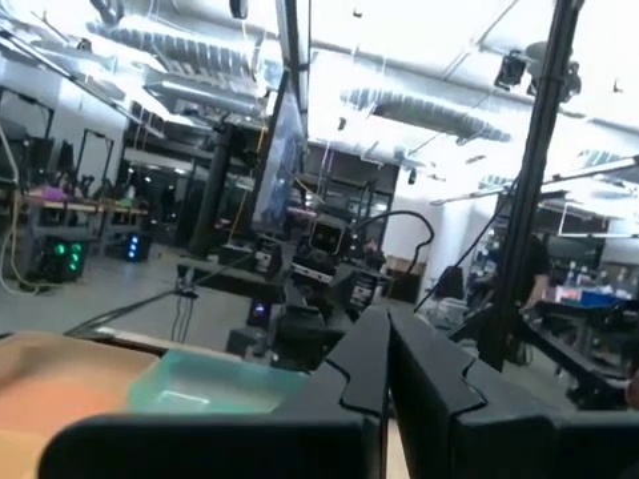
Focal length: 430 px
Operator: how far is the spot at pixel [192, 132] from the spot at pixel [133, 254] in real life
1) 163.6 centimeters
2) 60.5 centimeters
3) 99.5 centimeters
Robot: 1
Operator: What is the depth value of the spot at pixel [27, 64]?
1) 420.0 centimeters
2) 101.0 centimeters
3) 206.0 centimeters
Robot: 1
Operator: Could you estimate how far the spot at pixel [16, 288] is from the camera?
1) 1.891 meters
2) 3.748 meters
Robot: 2
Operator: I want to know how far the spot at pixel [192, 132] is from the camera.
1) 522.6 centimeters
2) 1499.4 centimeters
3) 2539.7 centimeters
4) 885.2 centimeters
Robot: 1
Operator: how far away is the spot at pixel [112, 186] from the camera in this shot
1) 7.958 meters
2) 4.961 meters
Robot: 2
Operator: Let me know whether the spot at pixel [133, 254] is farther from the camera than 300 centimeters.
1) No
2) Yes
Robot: 2
